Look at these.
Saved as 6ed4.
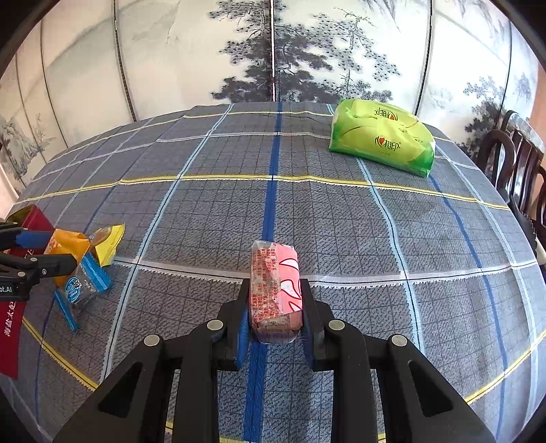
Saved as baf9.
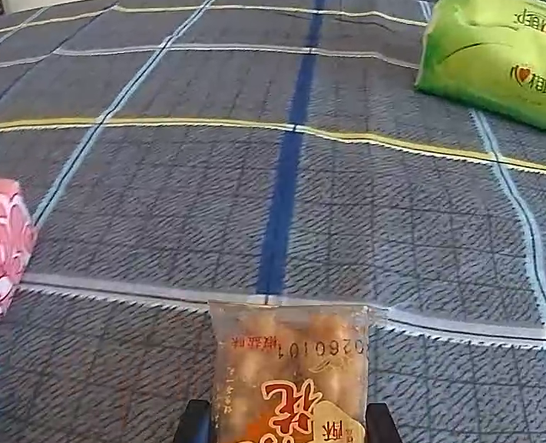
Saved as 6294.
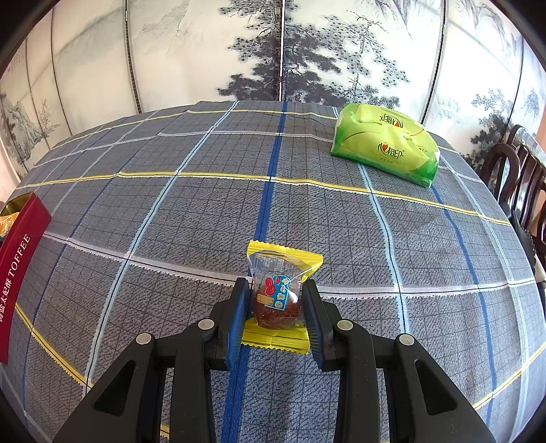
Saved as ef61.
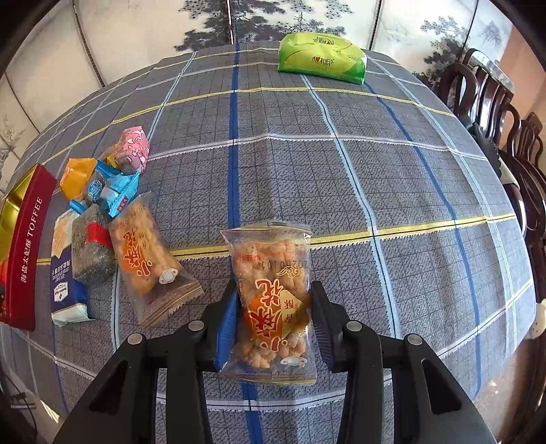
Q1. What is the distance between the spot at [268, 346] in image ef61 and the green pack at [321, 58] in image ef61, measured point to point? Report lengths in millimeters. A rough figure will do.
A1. 340 millimetres

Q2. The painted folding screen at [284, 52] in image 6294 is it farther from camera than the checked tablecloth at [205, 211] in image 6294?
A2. yes

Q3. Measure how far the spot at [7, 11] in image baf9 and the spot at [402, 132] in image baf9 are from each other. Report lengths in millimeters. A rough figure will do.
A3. 720 millimetres

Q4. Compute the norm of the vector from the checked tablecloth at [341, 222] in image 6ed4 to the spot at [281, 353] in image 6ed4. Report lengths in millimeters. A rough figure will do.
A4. 111 millimetres

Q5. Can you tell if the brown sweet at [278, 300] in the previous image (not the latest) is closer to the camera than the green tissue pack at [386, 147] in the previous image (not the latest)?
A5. yes

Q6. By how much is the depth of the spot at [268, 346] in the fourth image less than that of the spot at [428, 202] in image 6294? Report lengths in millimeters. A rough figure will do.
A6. 96 millimetres

